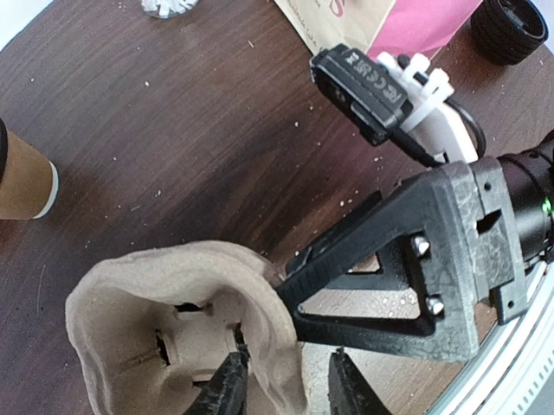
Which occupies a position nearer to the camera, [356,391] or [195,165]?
[356,391]

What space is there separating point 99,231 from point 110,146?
78 millimetres

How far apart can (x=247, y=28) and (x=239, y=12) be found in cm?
2.9

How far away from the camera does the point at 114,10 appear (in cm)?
25.2

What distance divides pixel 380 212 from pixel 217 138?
185 millimetres

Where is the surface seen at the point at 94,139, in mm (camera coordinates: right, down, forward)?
(-181, -73, 230)

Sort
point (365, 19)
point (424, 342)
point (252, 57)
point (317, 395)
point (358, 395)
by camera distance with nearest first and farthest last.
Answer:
point (358, 395)
point (424, 342)
point (365, 19)
point (317, 395)
point (252, 57)

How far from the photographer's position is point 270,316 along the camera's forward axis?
102mm

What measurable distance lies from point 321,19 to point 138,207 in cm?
22.4

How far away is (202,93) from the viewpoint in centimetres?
24.2

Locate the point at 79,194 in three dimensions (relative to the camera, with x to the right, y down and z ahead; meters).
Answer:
(-0.190, -0.019, 0.223)

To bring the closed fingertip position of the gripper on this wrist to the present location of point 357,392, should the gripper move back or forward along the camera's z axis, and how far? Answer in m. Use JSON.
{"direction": "back", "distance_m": 0.029}

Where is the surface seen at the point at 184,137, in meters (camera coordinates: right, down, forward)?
(-0.087, -0.068, 0.235)

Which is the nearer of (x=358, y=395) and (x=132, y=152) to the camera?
(x=358, y=395)

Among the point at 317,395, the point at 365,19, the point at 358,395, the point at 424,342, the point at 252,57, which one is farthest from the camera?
the point at 252,57

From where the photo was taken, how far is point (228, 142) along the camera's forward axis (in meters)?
0.24

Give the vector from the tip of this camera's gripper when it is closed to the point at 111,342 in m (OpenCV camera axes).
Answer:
(-0.098, 0.019, 0.039)

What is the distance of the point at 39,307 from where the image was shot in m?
0.20

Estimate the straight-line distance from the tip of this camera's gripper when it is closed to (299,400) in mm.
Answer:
28

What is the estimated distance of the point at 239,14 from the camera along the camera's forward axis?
0.26 meters

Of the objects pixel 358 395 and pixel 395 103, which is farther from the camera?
pixel 395 103

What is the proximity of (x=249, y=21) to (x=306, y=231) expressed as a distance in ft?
0.73

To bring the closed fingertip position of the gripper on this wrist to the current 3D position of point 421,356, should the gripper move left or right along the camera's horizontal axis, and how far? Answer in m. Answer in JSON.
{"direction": "right", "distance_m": 0.046}

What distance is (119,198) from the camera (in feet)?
0.74

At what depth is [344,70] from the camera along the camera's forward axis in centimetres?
11.9

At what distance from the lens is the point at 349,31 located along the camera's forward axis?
187 mm

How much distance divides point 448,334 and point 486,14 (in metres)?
0.36
